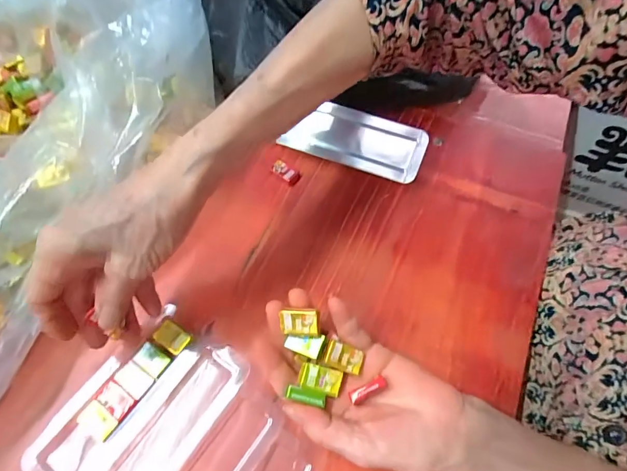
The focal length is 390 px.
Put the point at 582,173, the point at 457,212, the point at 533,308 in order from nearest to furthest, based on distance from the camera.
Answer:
the point at 533,308 < the point at 457,212 < the point at 582,173

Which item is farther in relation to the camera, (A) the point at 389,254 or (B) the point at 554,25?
(A) the point at 389,254

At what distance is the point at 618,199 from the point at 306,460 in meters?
0.78

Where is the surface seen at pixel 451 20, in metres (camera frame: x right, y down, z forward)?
(0.089, -0.138, 0.258)

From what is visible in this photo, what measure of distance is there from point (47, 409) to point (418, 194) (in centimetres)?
35.2

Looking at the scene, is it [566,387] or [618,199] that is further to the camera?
[618,199]

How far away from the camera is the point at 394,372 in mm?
260

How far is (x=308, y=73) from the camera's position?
0.763ft

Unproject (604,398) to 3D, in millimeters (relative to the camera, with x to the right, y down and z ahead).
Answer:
(220, 123, 296)

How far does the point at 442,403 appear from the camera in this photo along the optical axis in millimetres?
245

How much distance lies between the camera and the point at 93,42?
0.33 metres

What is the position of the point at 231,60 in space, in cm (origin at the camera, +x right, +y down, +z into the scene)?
(-7.8, -16.6, 37.9)

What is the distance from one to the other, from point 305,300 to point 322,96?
5.18 inches

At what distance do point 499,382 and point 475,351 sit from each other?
0.03m

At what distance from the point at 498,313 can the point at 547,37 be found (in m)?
0.20

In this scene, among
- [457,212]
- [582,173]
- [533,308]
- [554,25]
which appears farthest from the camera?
[582,173]

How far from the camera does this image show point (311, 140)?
0.37 meters

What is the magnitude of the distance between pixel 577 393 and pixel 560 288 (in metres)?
0.09

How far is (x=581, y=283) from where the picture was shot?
339 millimetres

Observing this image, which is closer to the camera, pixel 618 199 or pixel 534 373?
pixel 534 373

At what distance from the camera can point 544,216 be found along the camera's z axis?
357mm

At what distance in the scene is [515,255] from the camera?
34.5 centimetres

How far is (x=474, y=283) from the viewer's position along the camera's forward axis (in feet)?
1.10
